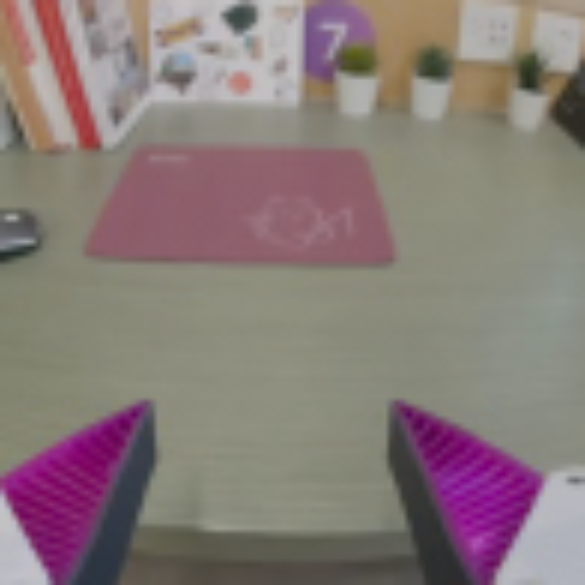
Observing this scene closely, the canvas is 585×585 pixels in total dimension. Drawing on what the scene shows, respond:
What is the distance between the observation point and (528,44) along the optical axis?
646 mm

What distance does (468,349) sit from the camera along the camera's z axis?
0.353m

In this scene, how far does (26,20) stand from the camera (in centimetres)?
47.0

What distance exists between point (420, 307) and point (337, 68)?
40.5 centimetres

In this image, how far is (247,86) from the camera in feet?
2.233

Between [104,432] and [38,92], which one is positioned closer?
[104,432]

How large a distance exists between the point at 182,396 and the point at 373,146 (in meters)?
0.401

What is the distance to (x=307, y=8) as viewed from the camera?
2.064ft

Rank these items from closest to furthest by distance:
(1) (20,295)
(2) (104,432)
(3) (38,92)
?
1. (2) (104,432)
2. (1) (20,295)
3. (3) (38,92)

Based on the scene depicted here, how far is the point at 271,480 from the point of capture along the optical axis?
10.83 inches

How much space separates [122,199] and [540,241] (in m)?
0.405

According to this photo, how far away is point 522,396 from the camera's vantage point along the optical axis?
0.319 m

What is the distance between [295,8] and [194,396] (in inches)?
21.40

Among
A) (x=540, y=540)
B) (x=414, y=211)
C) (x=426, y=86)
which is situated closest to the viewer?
(x=540, y=540)

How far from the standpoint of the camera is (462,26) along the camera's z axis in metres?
0.636

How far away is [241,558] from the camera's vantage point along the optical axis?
26.4 centimetres

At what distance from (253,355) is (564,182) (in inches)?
17.06

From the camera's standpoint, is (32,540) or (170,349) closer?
(32,540)

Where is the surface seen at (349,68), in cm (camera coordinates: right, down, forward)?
(7.8, -29.1, 64.1)

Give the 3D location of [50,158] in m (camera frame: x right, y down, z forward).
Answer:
(-0.286, -0.152, 0.557)

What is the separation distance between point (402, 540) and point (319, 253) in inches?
9.75

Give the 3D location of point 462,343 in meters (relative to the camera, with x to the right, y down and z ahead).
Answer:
(0.121, 0.039, 0.358)
